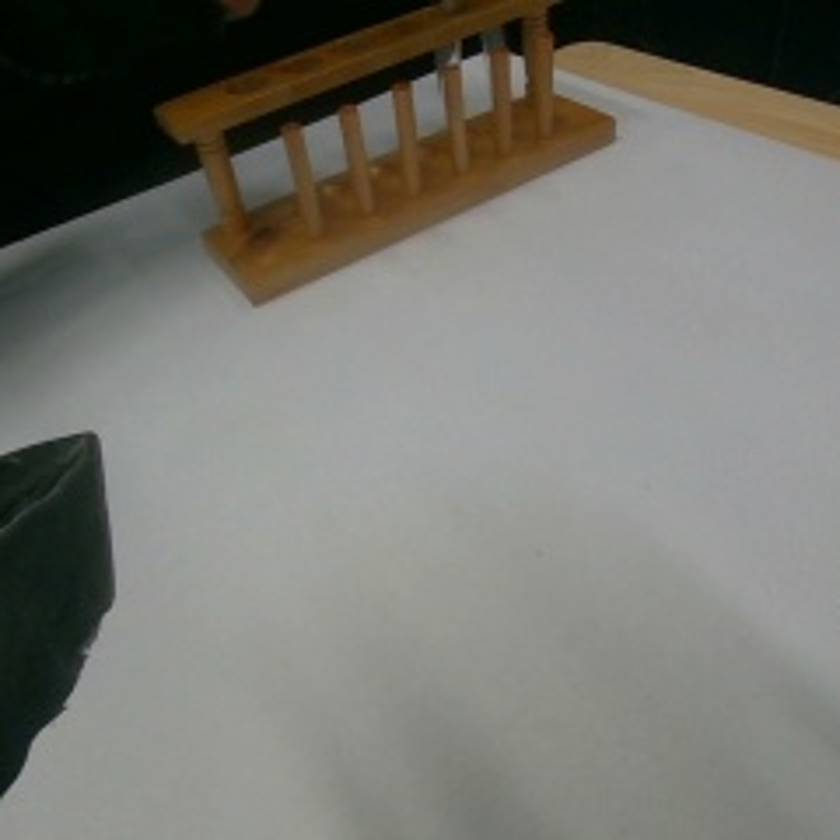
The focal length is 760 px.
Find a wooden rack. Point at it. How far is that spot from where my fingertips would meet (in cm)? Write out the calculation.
Where the fingertips would meet: at (461, 463), depth ≈ 11.2 cm
Wooden rack: at (281, 243), depth ≈ 39.6 cm
Ahead = object depth - fingertip depth = 39.6 - 11.2 = 28.4 cm
Right of the fingertips ≈ -7.1 cm
Down from the fingertips ≈ -9.8 cm
Distance = √(ahead² + right² + down²) = √(28.4² + (-7.1)² + (-9.8)²) = 30.9 cm
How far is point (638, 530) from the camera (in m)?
0.255
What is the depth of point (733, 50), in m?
1.412
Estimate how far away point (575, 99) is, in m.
0.504
